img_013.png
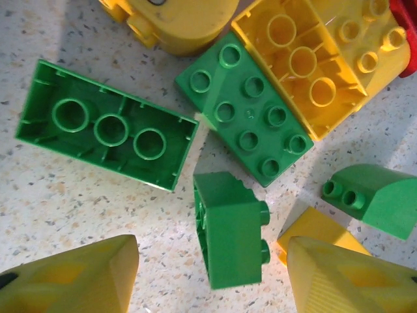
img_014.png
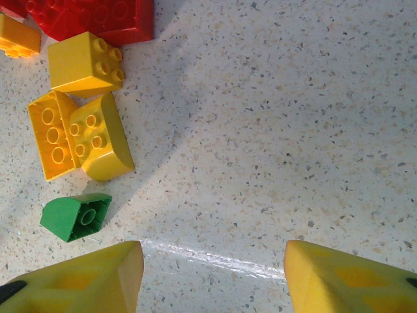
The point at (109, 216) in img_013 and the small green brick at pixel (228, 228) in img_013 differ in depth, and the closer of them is the small green brick at pixel (228, 228) in img_013.
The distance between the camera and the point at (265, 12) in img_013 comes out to 10 cm.
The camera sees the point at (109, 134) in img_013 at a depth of 11 cm.
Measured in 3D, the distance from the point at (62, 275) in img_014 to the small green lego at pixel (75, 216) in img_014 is 12 cm.
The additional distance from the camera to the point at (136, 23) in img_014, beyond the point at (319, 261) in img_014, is 10 cm.
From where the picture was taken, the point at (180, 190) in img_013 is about 13 cm away.
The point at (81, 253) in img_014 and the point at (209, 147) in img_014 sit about 14 cm from each other.
